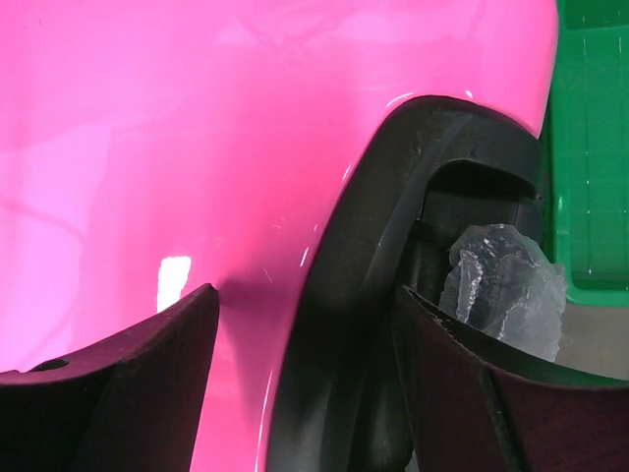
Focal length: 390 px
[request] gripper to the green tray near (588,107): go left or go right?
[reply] Right
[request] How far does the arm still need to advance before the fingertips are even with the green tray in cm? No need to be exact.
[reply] Around 22cm
